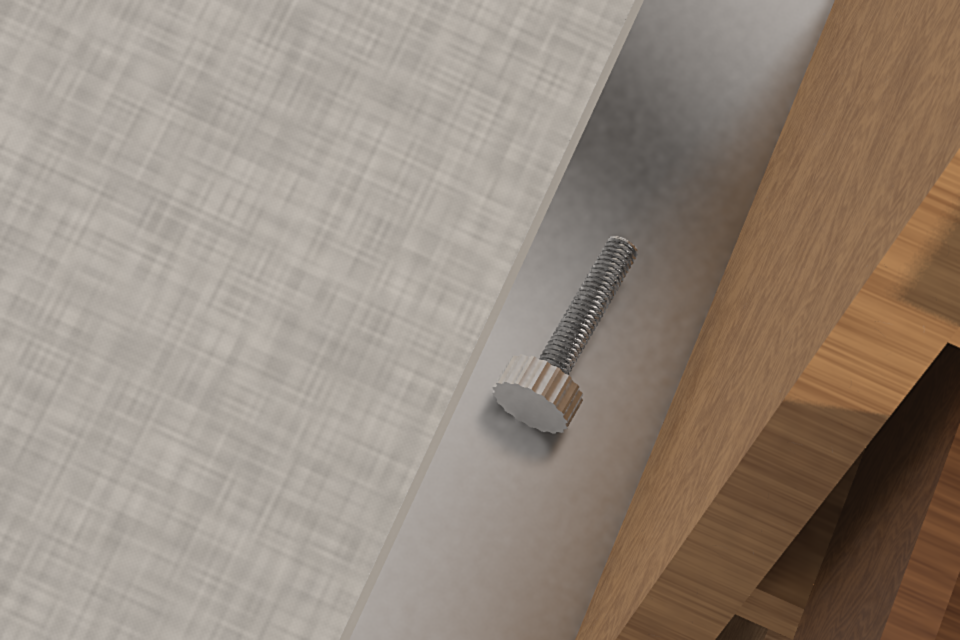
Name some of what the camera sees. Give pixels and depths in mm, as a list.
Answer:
- bolt (547, 376): 841 mm

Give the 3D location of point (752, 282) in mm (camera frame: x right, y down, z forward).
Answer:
(57, -8, 782)

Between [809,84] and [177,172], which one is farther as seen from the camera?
[177,172]

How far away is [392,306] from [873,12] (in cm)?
83.0

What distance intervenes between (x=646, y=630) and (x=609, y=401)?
0.146 meters

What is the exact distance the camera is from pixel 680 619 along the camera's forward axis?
0.710m

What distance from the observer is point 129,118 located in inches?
63.32

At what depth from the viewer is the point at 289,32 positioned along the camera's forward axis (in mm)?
1637

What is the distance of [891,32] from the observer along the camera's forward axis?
2.340 feet

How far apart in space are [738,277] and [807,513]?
0.609ft

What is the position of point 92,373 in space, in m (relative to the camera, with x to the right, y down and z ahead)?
(-0.161, 0.022, 1.562)

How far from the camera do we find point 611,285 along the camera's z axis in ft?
2.817

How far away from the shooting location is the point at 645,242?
87.8 centimetres

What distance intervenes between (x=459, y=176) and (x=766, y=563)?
96.1 centimetres

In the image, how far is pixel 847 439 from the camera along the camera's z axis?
2.020 feet

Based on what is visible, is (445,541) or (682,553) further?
(445,541)

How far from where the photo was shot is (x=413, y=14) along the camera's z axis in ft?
5.417

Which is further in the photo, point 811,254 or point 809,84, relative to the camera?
point 809,84
